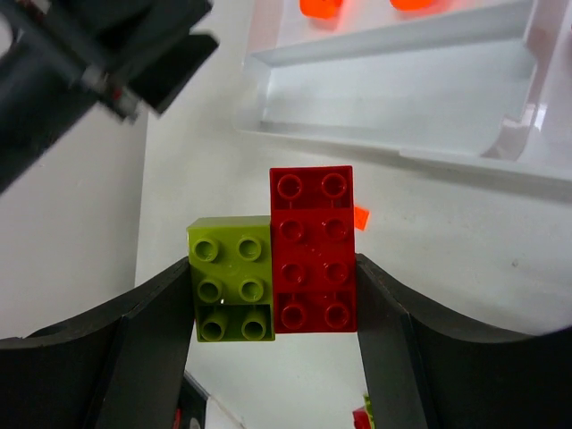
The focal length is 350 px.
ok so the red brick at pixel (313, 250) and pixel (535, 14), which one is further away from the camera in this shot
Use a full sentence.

Between the red brick at pixel (313, 250) and pixel (535, 14), the one lying at greater depth is pixel (535, 14).

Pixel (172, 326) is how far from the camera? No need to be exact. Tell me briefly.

In camera coordinates, pixel (172, 326) has a depth of 111 mm.

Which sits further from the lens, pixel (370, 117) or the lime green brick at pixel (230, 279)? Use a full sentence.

Between the lime green brick at pixel (230, 279) and pixel (370, 117), the object deeper in the scene is pixel (370, 117).

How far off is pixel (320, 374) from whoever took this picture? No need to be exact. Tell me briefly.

The range from the camera to pixel (320, 374) is 308 mm.

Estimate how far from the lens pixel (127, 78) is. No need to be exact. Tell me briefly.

Looking through the camera, pixel (127, 78) is about 214 mm away.

